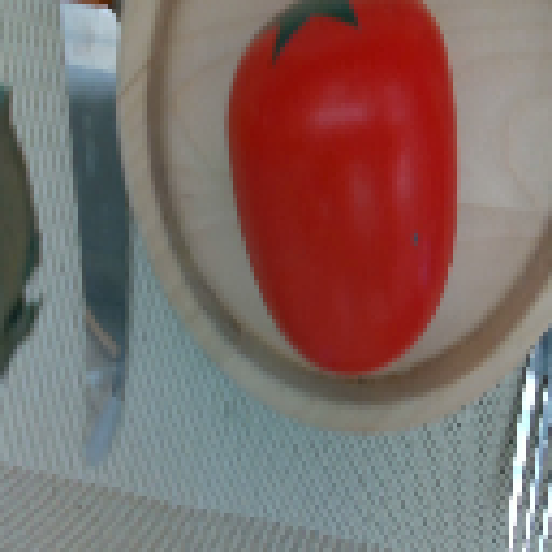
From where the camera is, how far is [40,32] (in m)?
0.144

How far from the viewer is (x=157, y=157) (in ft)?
0.489

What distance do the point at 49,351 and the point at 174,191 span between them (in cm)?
6.1

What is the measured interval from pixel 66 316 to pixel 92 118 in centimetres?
5.0

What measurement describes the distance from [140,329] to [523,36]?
5.19 inches

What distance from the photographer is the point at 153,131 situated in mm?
146

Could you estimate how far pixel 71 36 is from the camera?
14.4 cm

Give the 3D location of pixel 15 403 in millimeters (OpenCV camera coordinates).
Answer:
(-87, 31, 178)

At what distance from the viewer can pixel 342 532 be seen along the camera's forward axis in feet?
0.676

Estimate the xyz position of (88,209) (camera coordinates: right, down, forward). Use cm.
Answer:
(-5.6, -1.6, 16.0)

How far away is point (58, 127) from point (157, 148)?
0.096ft

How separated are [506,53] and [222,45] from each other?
0.078 m

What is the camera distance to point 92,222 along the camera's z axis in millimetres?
161

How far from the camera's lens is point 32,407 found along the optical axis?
179 millimetres

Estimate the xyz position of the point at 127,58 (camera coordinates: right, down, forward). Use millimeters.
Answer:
(-39, -43, 138)

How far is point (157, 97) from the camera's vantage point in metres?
0.144

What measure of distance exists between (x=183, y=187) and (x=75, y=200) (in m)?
0.033

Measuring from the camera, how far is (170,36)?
14.1cm
